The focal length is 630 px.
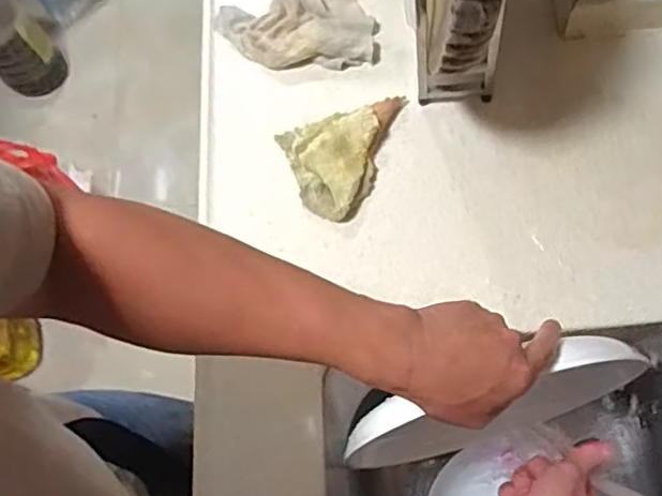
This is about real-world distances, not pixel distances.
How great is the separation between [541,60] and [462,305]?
40.2cm

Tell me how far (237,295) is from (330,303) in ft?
0.185

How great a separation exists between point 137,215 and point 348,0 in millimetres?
475

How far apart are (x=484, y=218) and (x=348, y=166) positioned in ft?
0.495

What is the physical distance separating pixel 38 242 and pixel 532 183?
479 millimetres

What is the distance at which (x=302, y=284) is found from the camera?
1.312ft

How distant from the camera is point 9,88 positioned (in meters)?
1.774

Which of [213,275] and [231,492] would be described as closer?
[213,275]

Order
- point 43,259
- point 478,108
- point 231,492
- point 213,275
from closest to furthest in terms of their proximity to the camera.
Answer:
point 43,259
point 213,275
point 231,492
point 478,108

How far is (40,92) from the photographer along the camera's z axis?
5.956 ft

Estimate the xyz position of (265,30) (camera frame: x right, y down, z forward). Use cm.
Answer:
(-7.0, -24.0, 73.5)

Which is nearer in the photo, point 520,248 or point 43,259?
point 43,259

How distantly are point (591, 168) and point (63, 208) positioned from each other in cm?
50.9

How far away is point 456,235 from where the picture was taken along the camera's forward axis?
0.644m

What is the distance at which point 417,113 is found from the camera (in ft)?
2.282

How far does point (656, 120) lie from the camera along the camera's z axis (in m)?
0.655

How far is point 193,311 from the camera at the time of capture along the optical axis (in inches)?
15.21

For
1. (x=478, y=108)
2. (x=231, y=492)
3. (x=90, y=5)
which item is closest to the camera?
(x=231, y=492)

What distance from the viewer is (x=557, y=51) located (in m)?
0.716

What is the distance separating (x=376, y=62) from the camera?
73.0cm

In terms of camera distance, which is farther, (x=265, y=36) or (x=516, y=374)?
(x=265, y=36)

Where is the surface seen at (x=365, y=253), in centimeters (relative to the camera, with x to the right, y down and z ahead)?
(3.7, 0.6, 65.0)

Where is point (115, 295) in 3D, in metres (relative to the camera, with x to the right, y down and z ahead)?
(-0.122, 0.028, 0.382)
